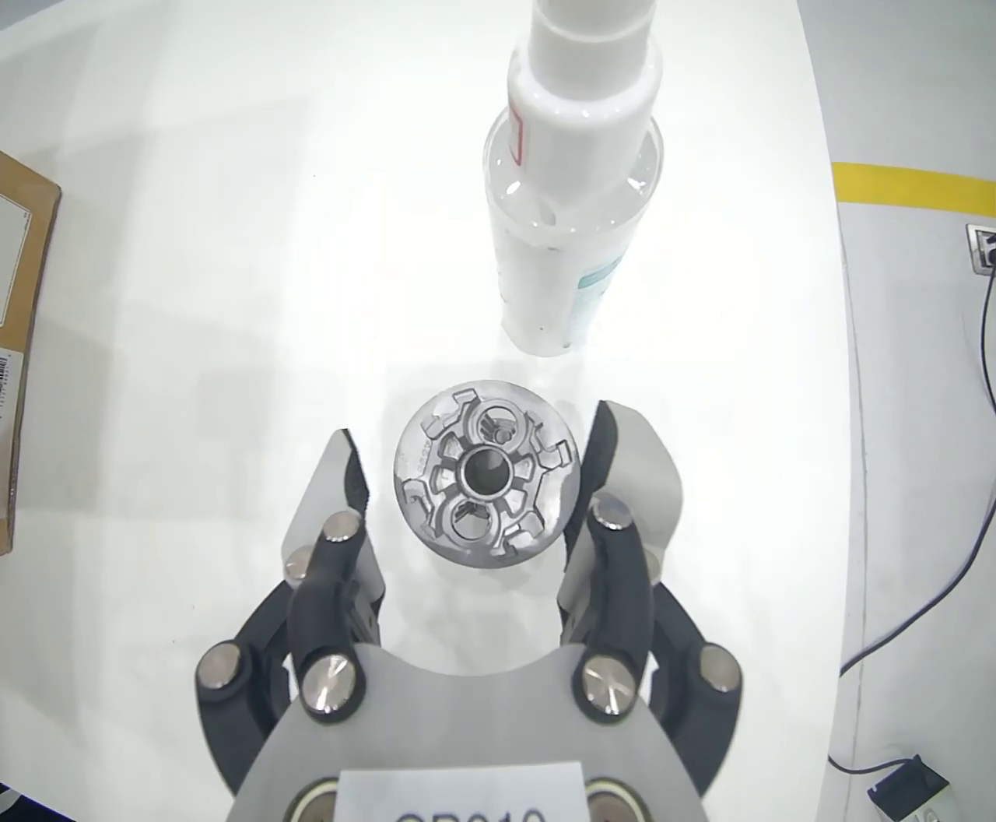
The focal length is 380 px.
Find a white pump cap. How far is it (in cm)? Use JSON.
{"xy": [586, 75], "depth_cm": 5.1}
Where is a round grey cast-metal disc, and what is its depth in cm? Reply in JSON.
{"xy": [485, 461], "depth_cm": 11.4}
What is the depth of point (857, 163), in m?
0.804
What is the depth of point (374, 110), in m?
0.194
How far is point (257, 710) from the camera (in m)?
0.063
